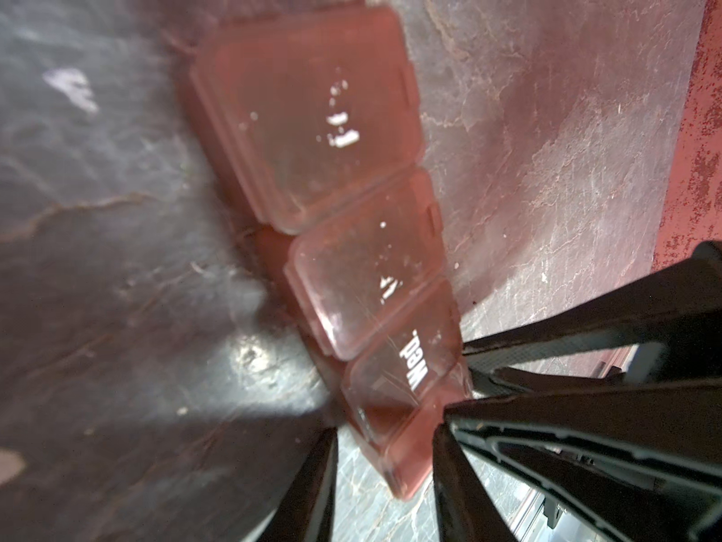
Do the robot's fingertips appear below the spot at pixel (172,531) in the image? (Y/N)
N.
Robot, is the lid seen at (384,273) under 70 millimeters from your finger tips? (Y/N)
Y.
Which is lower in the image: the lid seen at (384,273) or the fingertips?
The fingertips.
